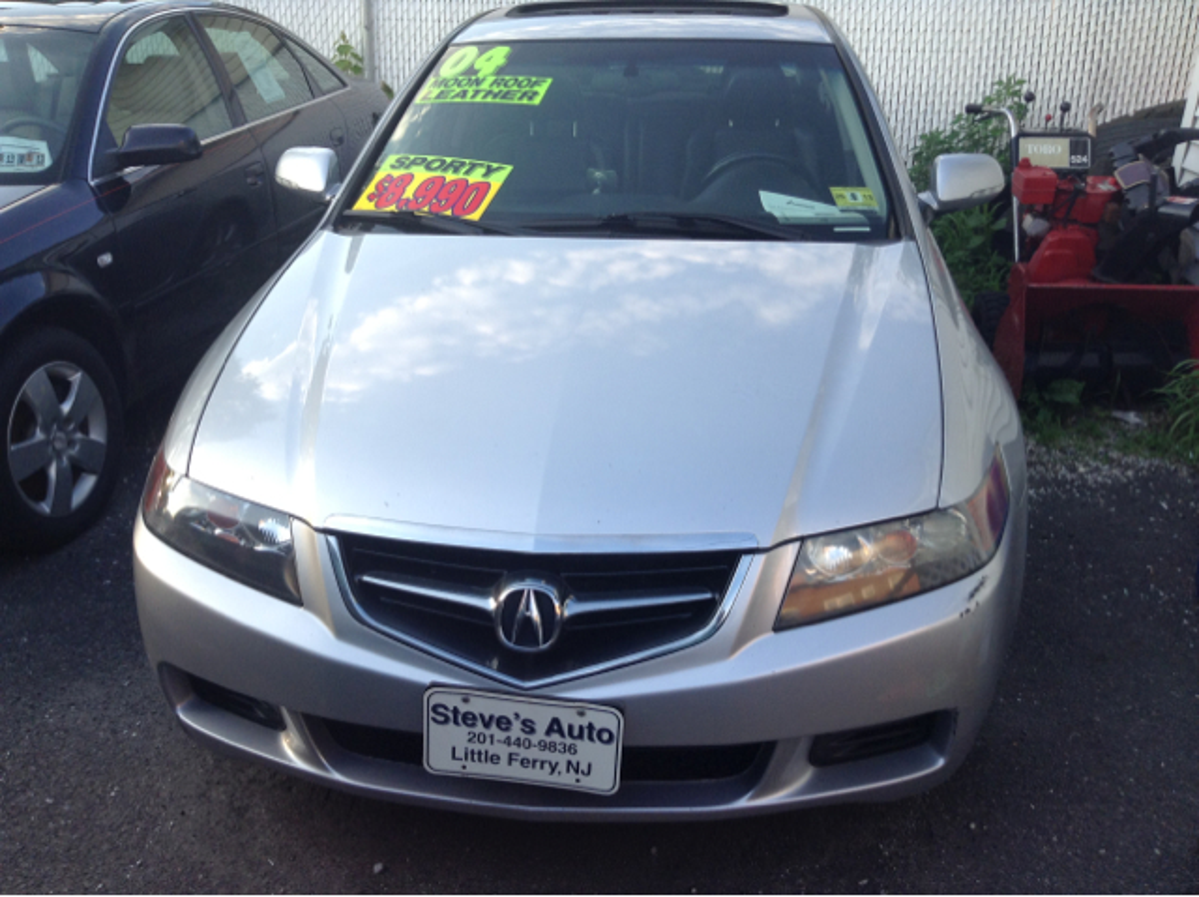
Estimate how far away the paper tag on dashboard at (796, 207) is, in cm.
282.6
